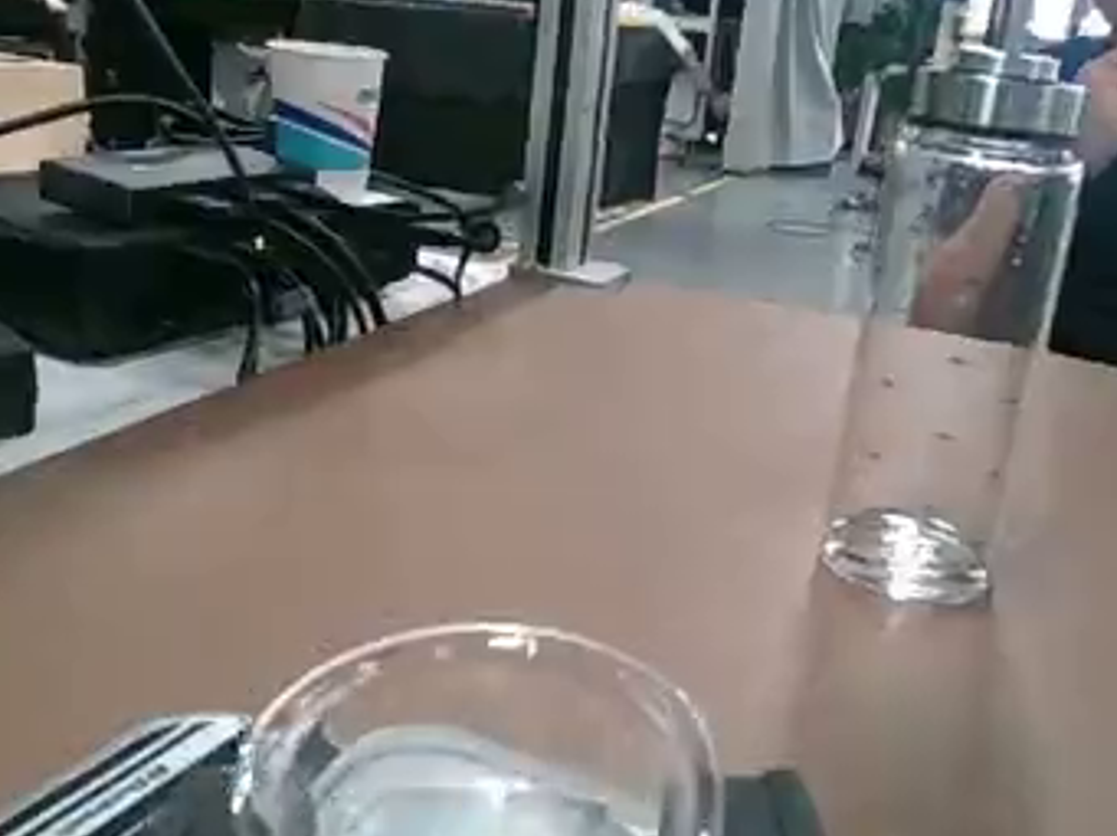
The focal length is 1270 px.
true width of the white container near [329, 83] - 5.7 centimeters
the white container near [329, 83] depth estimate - 71.8 centimeters
